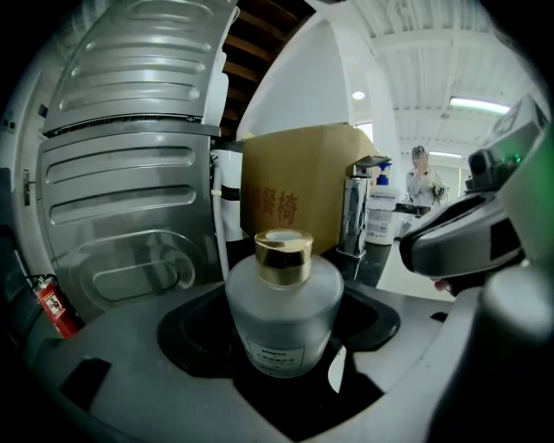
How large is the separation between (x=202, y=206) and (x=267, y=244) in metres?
0.303

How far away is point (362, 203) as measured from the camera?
20.1 centimetres

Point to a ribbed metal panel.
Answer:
(130, 172)

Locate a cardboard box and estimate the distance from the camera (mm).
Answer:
(303, 187), 331 mm

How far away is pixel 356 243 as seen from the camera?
0.219 meters

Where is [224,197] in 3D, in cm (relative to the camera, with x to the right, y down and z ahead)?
(-41.7, -16.8, 95.0)

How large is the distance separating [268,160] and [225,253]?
0.331m

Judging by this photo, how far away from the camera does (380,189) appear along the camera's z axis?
0.836 feet

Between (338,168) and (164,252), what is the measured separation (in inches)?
18.29

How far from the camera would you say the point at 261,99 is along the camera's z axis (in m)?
1.235

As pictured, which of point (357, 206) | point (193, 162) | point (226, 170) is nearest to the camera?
point (357, 206)

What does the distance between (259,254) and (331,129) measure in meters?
0.322

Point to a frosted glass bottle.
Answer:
(283, 316)

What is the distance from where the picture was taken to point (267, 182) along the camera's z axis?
0.431m

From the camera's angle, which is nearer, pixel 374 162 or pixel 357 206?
pixel 374 162

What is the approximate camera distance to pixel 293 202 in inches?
14.18

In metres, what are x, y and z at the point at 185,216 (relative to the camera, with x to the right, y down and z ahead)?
(-0.233, -0.007, 0.285)

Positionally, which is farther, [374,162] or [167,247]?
[167,247]

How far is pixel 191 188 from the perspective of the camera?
0.283 m

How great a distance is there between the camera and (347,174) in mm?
216
